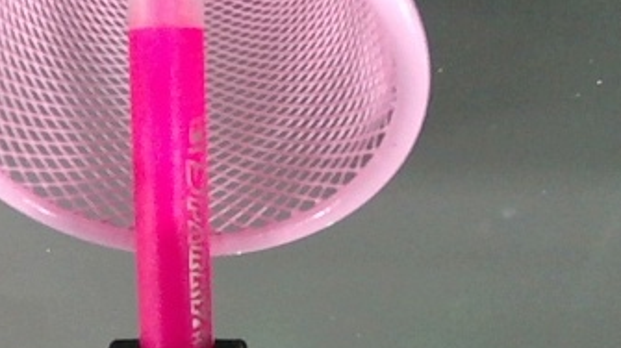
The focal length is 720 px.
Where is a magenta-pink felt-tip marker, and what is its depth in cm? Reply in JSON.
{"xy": [171, 245], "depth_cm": 13.8}
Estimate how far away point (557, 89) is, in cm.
24.1
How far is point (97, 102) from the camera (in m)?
0.17
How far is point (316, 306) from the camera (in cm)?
34.7
